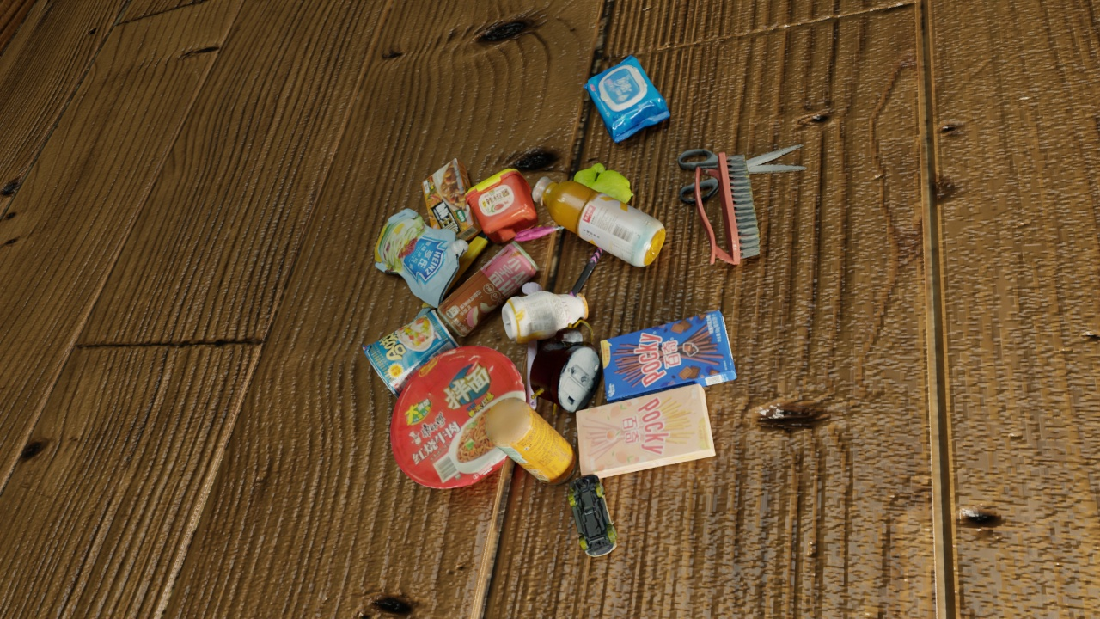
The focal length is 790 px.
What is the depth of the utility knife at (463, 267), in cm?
117.7
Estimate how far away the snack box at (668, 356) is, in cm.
96.4
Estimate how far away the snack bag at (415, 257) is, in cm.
119.1
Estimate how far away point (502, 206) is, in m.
1.13
